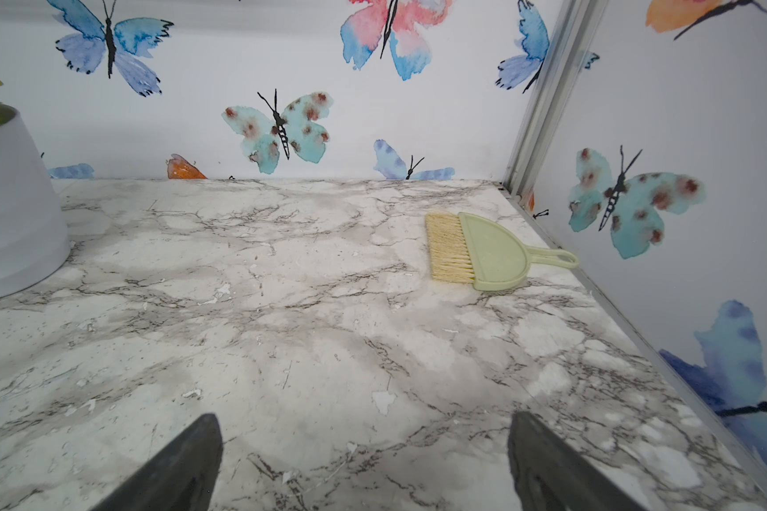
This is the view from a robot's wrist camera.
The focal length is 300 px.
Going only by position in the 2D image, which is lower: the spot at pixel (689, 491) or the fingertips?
the spot at pixel (689, 491)

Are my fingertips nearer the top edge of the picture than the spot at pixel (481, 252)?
no

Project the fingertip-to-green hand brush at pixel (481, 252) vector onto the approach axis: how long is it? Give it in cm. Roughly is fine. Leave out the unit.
22

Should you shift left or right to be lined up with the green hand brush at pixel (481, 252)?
right

